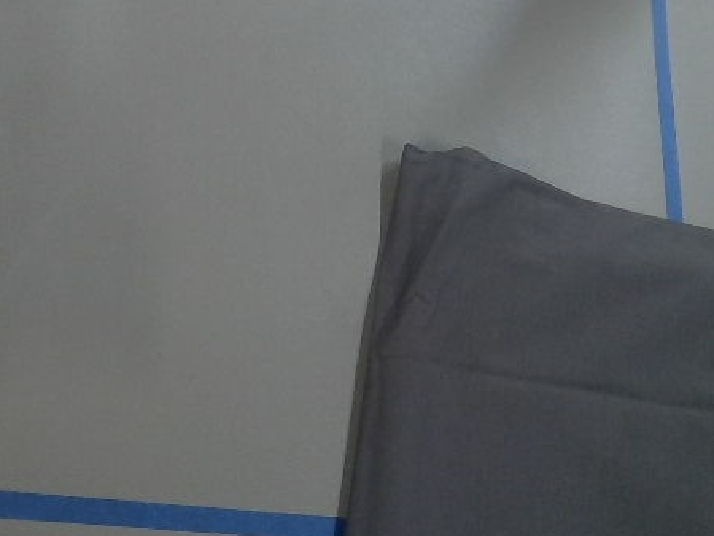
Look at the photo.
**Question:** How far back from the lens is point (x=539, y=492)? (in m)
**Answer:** It's roughly 0.34 m from the lens.

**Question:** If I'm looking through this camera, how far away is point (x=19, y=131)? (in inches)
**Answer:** Roughly 13 in from the viewpoint.

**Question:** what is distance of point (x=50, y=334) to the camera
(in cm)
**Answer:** About 30 cm from the camera.

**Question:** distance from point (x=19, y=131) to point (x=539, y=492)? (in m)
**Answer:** Approximately 0.29 m.

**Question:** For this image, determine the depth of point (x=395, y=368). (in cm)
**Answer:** 34 cm from the camera.

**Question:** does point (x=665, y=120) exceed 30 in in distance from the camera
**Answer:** No

